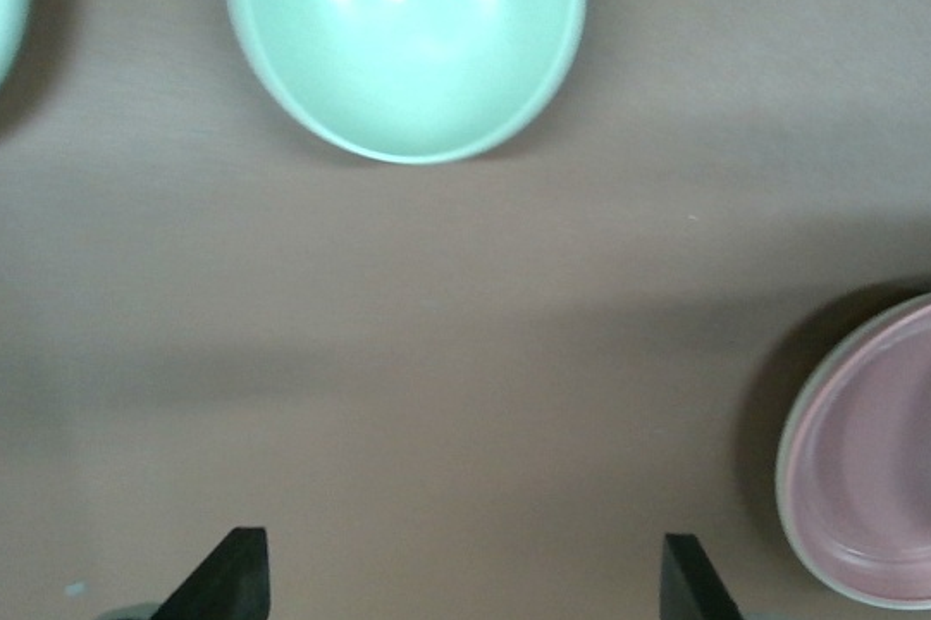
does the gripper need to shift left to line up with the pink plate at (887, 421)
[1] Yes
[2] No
2

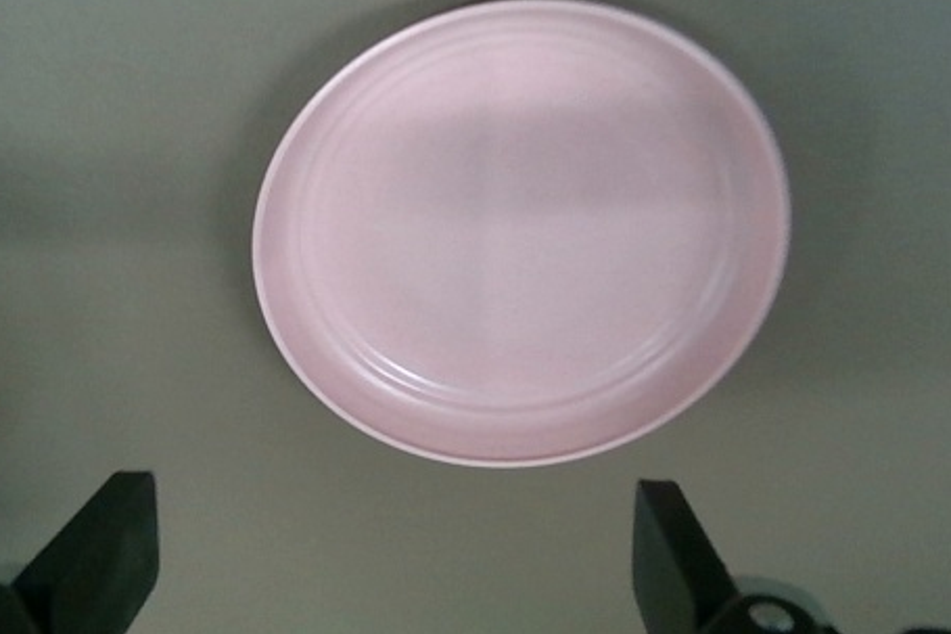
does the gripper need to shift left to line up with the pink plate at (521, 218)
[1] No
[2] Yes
1

